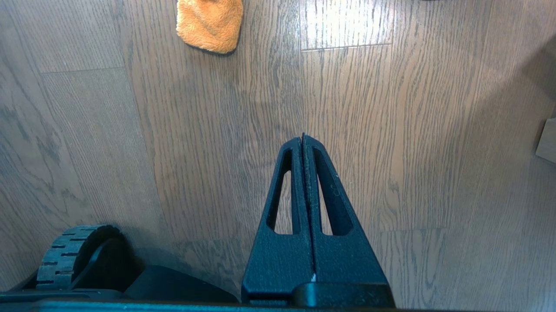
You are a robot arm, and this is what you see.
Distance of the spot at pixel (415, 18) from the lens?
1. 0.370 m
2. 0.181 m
1
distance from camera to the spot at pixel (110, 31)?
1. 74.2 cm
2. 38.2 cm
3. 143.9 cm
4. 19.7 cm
2
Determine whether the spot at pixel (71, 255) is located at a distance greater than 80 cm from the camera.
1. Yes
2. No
2
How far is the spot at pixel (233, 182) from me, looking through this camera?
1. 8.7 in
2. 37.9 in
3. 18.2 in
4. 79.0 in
3
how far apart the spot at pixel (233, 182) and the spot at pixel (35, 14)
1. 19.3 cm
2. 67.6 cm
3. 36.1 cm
3
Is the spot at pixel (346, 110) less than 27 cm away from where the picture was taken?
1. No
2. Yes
1
